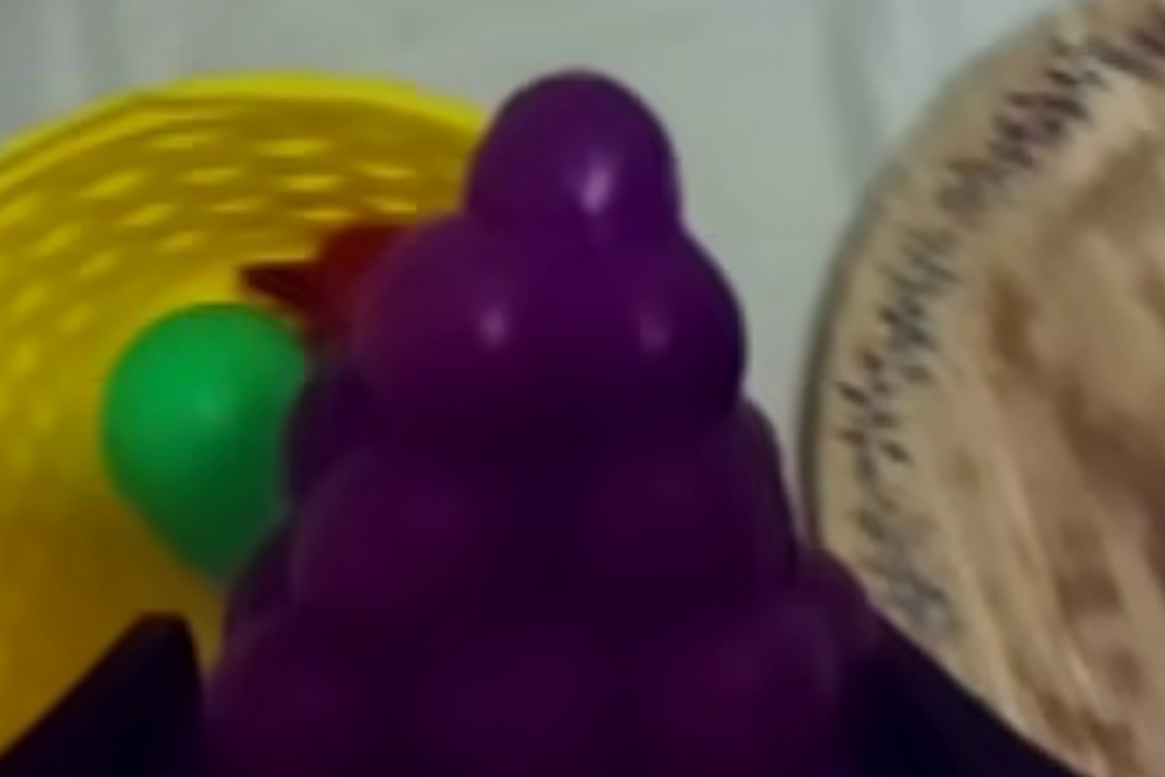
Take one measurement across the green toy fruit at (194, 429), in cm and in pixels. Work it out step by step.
Actual span ≈ 7.3 cm
Opposite edges: (171, 548), (219, 304)
Span in pixels = √((219 − 171)² + (548 − 304)²) = 249 px
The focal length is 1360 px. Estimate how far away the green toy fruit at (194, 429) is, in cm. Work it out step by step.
Depth = focal length × actual span / span in pixels = 1360 × 7.3 / 249 = 39.9 cm
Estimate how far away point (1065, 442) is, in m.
0.39
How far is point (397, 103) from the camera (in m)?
0.34
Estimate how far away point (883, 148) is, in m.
0.42
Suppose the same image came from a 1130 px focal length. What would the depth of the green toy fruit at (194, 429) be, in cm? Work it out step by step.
Depth = focal length × actual span / span in pixels = 1130 × 7.3 / 249 = 33.1 cm
